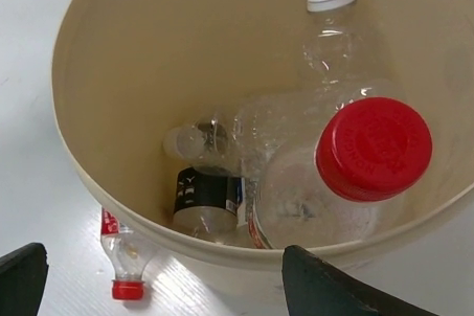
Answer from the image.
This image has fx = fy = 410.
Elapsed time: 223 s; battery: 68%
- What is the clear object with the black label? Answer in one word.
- Bottle
- How far am I from the black-labelled bottle at (203, 199), measured at the fingertips in cm?
- 22.2 cm
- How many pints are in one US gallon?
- Eight pints
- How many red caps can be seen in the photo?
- There are two red caps in view.
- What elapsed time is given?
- 223 s
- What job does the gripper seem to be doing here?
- Collecting plastic bottles in a bin
- Would a 2 cm advance of the TCP along its approach vector fall short of the red-capped bottle at (374, 149)? (Y/N)
- N
